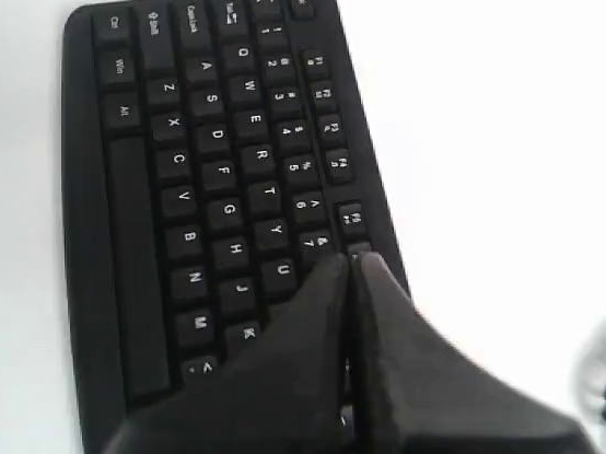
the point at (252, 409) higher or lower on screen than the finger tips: Lower
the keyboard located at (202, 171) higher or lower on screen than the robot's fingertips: Higher
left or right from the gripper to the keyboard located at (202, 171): Left
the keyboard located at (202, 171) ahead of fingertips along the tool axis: 13.0 cm
